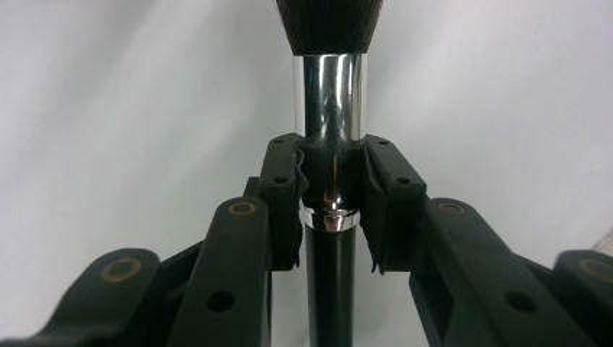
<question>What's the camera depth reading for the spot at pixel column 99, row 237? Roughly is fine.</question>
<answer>139 millimetres</answer>
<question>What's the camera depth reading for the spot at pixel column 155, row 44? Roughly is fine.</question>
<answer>123 millimetres</answer>
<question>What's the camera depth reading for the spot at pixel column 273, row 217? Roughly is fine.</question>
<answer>79 millimetres</answer>
